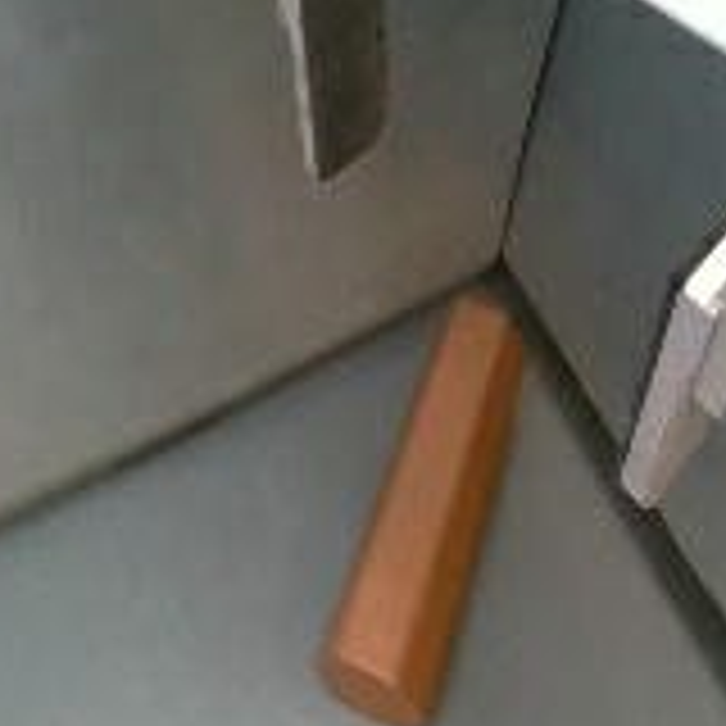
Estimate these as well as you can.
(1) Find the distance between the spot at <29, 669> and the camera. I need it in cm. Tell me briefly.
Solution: From the viewpoint of this photo, the spot at <29, 669> is 21.6 cm away.
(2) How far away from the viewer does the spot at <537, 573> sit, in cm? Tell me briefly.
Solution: The distance between the lens and the spot at <537, 573> is 21.8 cm.
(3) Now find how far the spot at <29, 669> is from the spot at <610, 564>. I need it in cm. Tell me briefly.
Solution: distance from the spot at <610, 564> to the spot at <29, 669> is roughly 17.8 cm
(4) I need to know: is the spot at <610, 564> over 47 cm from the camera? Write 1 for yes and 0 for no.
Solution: 0
